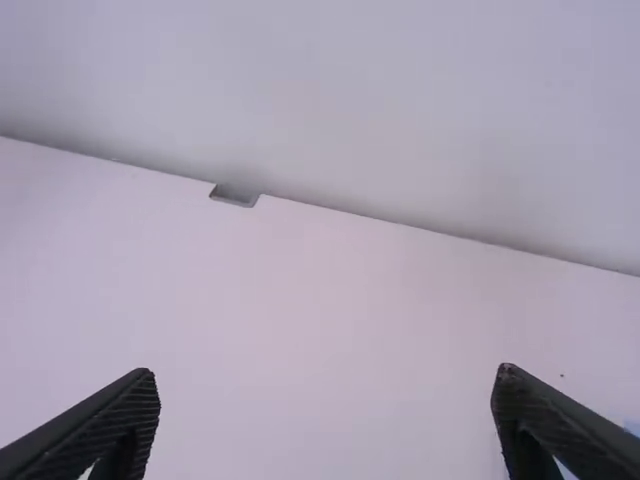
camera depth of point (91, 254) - 17.9 inches.
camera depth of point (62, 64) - 19.6 inches.
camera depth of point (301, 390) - 14.4 inches.
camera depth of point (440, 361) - 15.4 inches.
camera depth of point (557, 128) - 15.5 inches.
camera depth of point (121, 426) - 3.1 inches.
